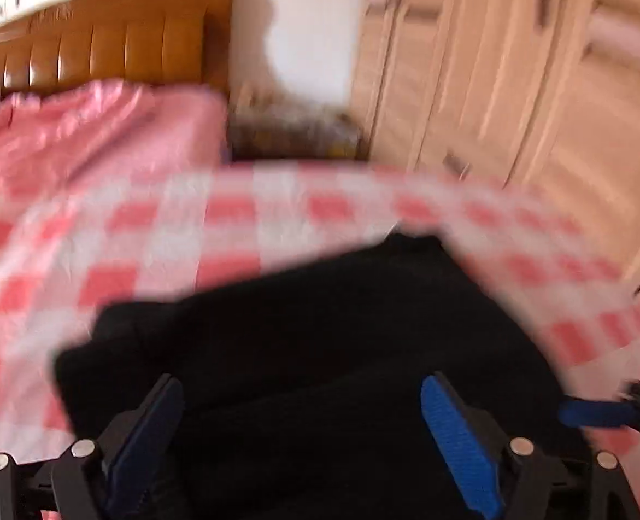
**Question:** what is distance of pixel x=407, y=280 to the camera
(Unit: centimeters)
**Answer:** 22.8

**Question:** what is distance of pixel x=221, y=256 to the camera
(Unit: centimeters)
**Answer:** 31.1

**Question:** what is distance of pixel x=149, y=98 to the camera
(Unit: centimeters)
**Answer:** 101.8

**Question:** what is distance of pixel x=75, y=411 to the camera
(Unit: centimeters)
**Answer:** 11.9

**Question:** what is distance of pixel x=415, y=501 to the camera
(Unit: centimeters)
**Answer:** 12.5

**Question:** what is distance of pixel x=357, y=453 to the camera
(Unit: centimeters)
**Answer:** 14.2

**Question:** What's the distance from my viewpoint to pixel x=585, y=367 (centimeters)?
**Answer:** 26.1

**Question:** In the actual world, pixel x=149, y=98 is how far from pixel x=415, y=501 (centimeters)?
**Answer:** 131.7

